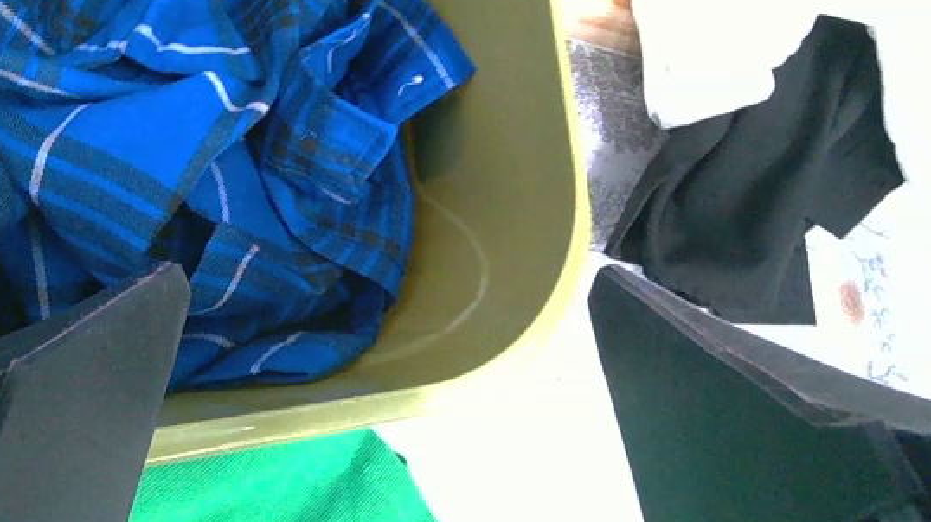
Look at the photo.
Suppose a robot must pull the black garment at (722,208), not push it, so it ends up further off-centre in the image. Which side of the black garment at (722,208) should the gripper hold, right or left? Return JSON.
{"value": "right"}
Suppose a fan blew on the blue fabric at (104,82) from the side that faces away from the centre of the picture. Which way would it get pushed, left or right? Return JSON.
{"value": "right"}
